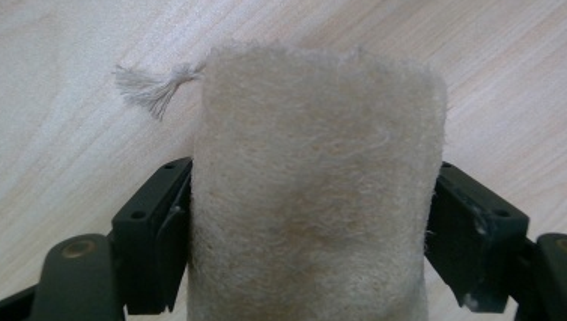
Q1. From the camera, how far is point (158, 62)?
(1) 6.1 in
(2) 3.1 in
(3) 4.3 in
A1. (3)

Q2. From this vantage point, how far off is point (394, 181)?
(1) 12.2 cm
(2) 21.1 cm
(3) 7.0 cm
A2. (3)

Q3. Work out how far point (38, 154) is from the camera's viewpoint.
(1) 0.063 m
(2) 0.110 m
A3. (2)

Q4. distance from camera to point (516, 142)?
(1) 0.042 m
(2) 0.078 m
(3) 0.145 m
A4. (3)

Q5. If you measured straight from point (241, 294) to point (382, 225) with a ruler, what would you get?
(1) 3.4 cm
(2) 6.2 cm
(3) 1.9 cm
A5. (1)

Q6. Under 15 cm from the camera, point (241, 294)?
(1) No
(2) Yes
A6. (2)

